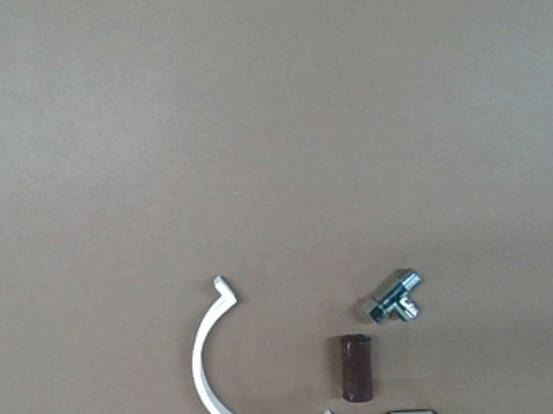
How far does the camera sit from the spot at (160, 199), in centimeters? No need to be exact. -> Its depth is about 61cm.
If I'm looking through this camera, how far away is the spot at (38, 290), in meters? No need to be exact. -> I'd estimate 0.61m.
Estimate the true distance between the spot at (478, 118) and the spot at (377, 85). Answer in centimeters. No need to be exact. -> ~10cm
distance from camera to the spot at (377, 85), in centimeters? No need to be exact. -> The camera is 61cm from the spot at (377, 85).
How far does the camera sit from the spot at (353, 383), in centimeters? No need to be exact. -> 60cm.
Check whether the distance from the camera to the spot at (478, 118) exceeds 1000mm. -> Nope
